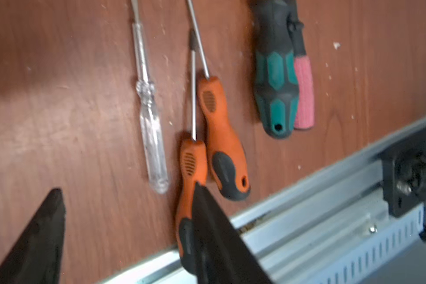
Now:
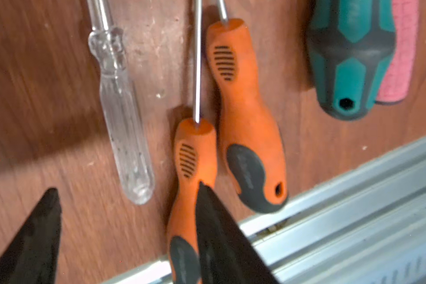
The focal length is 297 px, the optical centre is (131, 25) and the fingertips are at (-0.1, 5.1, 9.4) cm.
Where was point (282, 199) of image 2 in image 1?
[246, 189]
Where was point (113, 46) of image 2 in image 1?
[149, 90]
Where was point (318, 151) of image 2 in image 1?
[269, 168]
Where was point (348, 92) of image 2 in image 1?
[278, 120]
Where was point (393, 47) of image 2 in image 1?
[298, 93]
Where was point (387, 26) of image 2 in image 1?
[293, 81]
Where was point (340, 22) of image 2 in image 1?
[269, 78]
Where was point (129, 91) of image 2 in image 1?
[156, 118]
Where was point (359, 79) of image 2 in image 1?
[282, 111]
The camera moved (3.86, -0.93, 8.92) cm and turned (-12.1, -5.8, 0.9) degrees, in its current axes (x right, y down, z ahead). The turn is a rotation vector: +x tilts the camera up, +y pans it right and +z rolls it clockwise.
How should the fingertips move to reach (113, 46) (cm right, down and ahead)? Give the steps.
Match in image 1: (149, 90)
Lens distortion: small
With the camera's turn undone = (149, 90) rotated by (12.1, 5.8, -0.9) degrees = (179, 26)
Parallax in x = 179 - 113 = 66 px
Pixels from centre = 179 - 131 = 48 px
Depth = (focal length * move right - pixels from centre * move ahead) / parallax = (297 * 3.86 - 48 * 8.92) / 66 = (1146.42 - 428.16) / 66 = 718.26 / 66 = 10.9 cm
Right of the camera = (x - centre x) * depth / focal length = (113 - 131) * 10.9 / 297 = -0.7 cm
Down from the camera = (y - centre y) * depth / focal length = (46 - 25) * 10.9 / 297 = 0.8 cm
Offset = (right, down, depth) - fingertips = (-0.7, 0.8, 10.9) - (-0.1, 5.1, 9.4) = (-0.6, -4.3, 1.5) cm
Between the fingers? no
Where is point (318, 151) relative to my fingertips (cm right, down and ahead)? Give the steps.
Match in image 1: (269, 168)
Lens distortion: small, but non-square pixels can throw off triangulation
Depth by eye ~ 16.5 cm
Right of the camera ~ 10.4 cm
Down from the camera ~ 6.5 cm
Offset = (right, down, depth) - fingertips = (10.4, 6.5, 16.5) - (-0.1, 5.1, 9.4) = (10.5, 1.4, 7.1) cm
Between the fingers? no
